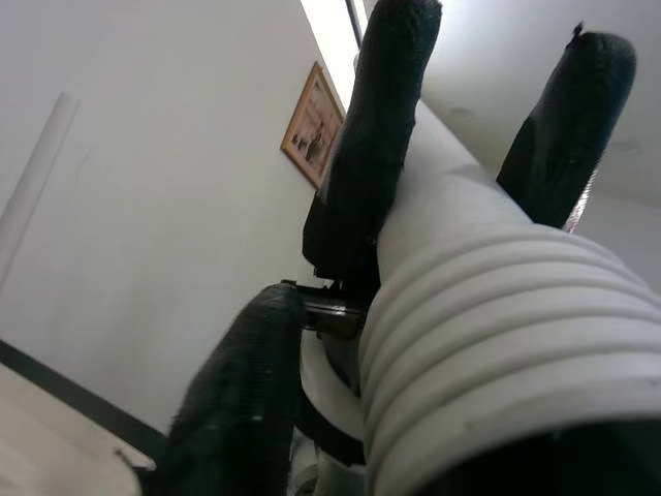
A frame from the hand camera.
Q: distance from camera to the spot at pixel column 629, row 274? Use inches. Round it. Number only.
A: 4
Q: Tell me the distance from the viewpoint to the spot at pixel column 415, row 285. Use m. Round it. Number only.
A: 0.09
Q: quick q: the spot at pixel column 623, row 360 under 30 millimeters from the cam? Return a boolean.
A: false
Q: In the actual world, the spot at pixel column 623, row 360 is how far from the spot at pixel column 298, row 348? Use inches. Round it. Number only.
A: 2
